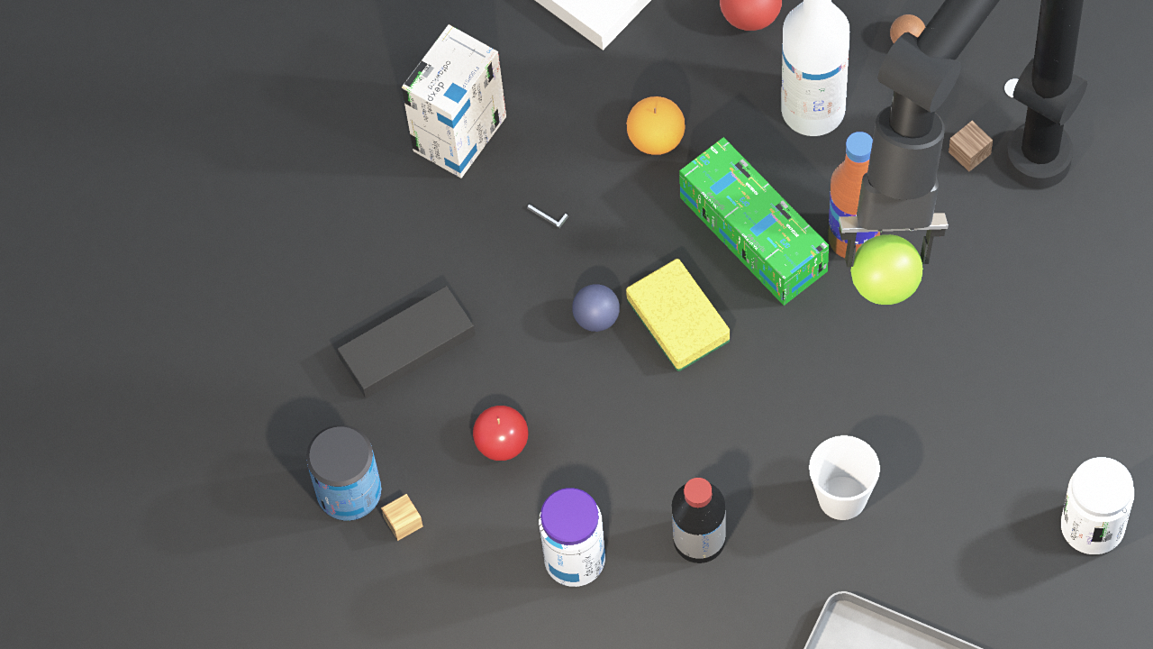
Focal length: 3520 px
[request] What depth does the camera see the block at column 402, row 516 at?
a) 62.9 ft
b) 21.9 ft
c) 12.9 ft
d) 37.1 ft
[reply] c)
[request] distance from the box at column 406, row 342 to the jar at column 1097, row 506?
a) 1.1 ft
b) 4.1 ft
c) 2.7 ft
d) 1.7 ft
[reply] c)
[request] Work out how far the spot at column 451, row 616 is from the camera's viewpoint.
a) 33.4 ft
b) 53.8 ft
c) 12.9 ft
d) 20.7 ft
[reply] c)
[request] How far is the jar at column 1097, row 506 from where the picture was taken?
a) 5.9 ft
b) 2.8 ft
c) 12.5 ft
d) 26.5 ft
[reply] c)
